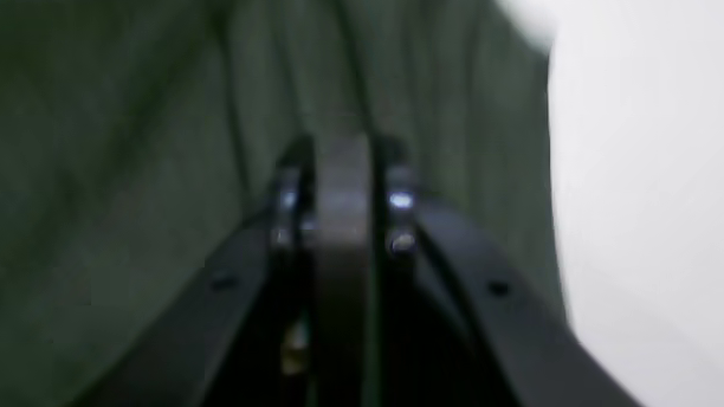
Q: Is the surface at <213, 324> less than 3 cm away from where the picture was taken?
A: No.
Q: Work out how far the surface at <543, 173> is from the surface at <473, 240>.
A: Approx. 61 mm.
